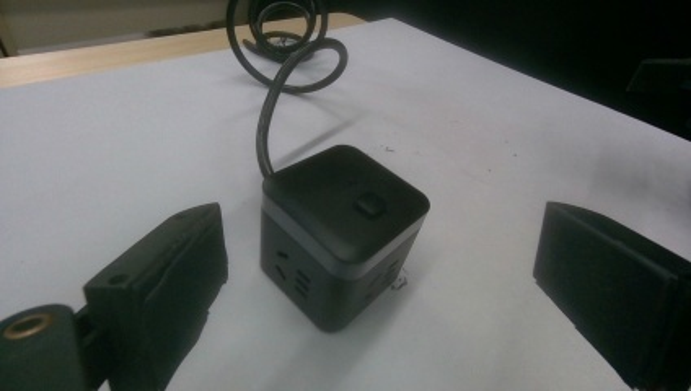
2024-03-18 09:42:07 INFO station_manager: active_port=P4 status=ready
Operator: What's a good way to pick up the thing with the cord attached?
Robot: Grip its sides, don't pull the cord
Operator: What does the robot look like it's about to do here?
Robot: It seems to be lining up its open gripper to grasp the black power cube.
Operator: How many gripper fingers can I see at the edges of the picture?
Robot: Two gripper fingers
Operator: Where along the depth axis is the surface at (670, 157), counting from the camera? In cm, please.
Robot: approx. 38.6 cm
Operator: What is the distance between the camera and the surface at (468, 132)? In cm, please.
Robot: approx. 34.0 cm
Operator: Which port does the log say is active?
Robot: The log says the active port is P4.
Operator: Which is further into the scene, the surface at (541, 305) or the power cube seen at (343, 233)?
Robot: the surface at (541, 305)
